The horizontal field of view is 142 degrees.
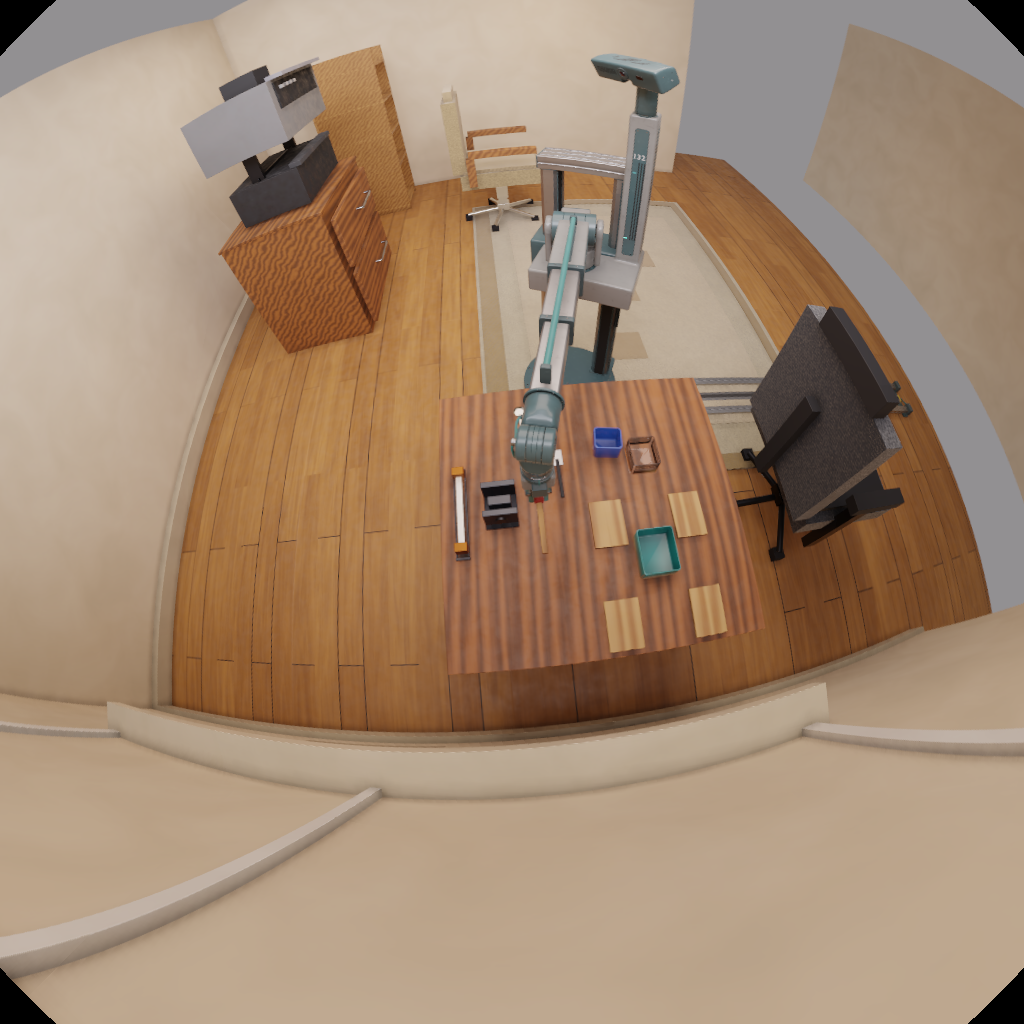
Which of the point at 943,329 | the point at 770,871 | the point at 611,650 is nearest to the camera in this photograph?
the point at 770,871

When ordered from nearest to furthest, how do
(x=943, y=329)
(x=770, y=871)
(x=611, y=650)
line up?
(x=770, y=871) → (x=611, y=650) → (x=943, y=329)

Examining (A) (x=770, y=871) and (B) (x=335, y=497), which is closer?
(A) (x=770, y=871)

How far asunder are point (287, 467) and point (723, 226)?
4005 mm

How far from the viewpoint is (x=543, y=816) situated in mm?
588

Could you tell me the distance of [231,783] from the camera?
654mm

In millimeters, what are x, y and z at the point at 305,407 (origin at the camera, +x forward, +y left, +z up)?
(2242, 1254, 635)

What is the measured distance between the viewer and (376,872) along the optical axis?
373mm

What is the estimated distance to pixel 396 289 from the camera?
8.498ft

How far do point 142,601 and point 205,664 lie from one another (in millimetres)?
526

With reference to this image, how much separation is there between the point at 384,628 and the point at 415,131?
171.74 inches

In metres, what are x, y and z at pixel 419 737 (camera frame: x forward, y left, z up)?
(1.439, 0.365, -0.891)

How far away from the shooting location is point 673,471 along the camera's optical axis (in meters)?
1.127

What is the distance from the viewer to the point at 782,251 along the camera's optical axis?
2.636 metres

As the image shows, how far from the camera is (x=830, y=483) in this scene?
3.285 ft

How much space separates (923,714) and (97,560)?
3.059 m

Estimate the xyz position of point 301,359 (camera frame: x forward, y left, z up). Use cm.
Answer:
(241.2, 142.1, 102.9)

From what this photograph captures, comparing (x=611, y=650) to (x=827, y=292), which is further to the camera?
(x=827, y=292)

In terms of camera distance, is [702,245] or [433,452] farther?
[702,245]

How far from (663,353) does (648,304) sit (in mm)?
448

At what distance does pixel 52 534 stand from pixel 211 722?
120.9 cm

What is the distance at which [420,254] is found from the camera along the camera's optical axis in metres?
2.748

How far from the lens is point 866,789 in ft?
1.078
